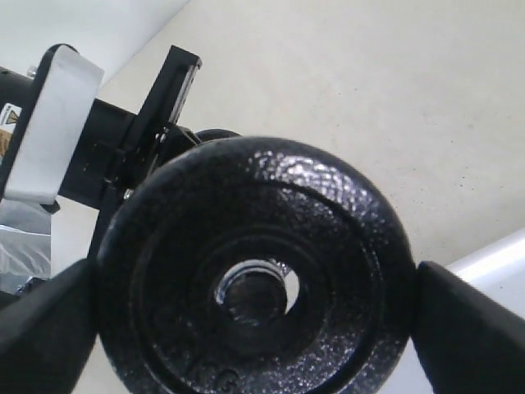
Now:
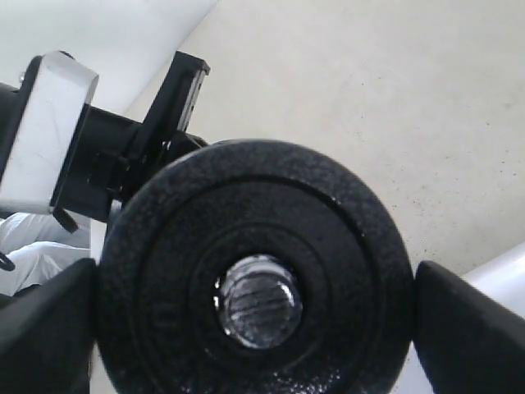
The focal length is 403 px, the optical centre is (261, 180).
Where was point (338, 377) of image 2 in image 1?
on the gripper
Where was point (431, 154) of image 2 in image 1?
[400, 165]
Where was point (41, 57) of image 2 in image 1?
[52, 55]
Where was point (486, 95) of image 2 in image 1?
[451, 115]
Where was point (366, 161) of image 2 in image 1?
hidden
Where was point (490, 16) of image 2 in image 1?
[459, 40]
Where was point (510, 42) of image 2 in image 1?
[476, 67]
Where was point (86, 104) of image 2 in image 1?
[93, 102]
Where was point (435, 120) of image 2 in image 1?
[405, 133]
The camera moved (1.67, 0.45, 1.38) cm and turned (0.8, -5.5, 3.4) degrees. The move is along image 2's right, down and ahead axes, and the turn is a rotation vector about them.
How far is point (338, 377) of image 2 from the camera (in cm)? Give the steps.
Same point in image 1: it moves with the camera, so can't triangulate
Depth by eye ≈ 6.3 cm
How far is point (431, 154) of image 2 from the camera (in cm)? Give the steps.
Same point in image 1: (400, 165)
Lens distortion: small
With the camera's turn undone = (400, 165) rotated by (-0.8, 5.5, -3.4) degrees = (444, 160)
Shift in x = 444 - 431 = 13 px
Pixels from centre = 444 - 261 = 183 px
Depth = (focal length × move right - pixels from centre × move ahead) / shift = (403 × 1.67 - 183 × 1.38) / 13 = (673.01 - 252.54) / 13 = 420.47 / 13 = 32.3 cm
